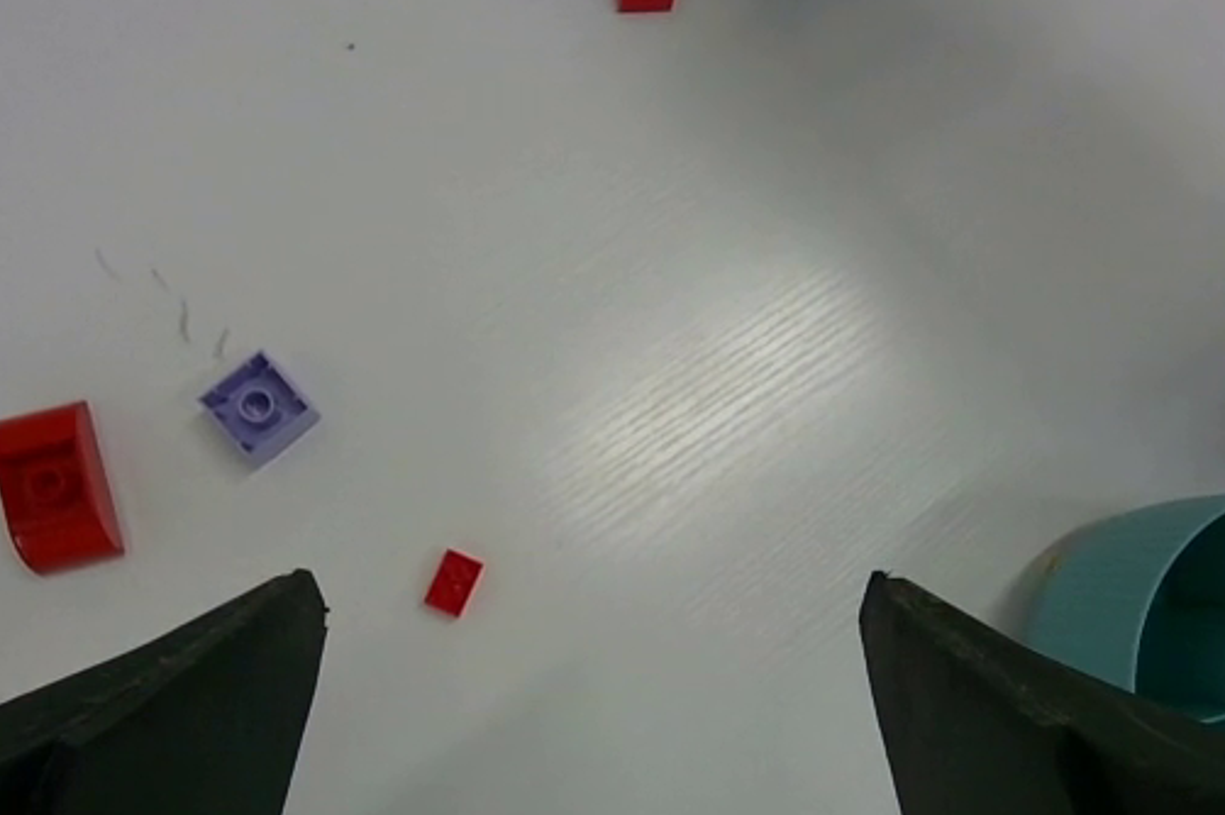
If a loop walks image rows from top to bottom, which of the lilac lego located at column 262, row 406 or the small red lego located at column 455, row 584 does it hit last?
the small red lego
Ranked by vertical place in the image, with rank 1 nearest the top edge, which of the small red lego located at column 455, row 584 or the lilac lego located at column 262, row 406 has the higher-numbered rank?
the small red lego
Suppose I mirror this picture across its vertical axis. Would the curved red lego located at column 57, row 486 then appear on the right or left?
right
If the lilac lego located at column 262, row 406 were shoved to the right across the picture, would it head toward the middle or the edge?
the middle
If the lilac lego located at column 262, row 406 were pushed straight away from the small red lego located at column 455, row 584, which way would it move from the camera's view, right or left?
left
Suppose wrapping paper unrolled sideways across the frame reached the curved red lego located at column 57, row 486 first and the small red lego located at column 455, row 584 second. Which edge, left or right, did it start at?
left
